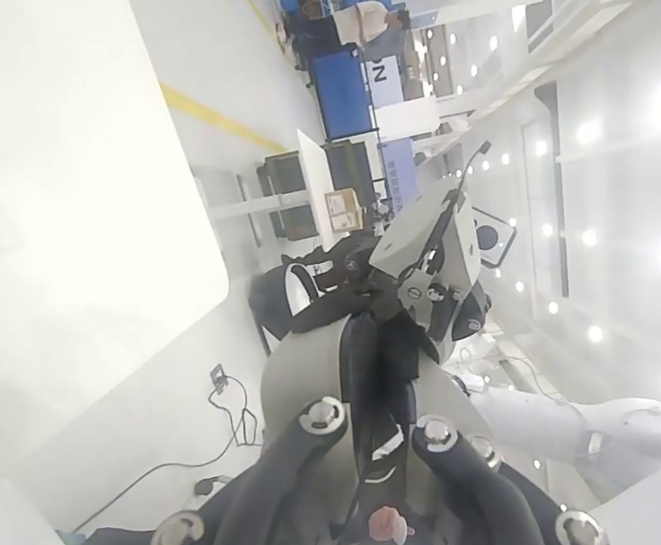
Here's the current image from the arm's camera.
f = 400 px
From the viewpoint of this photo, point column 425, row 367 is 0.12 meters away.
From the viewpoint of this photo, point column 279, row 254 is 3.25 meters away.
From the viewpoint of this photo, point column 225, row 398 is 1.92 meters away.
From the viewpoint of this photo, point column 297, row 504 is 0.08 meters away.
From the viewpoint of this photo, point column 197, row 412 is 1.68 meters away.
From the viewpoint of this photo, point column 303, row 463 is 0.08 meters away.
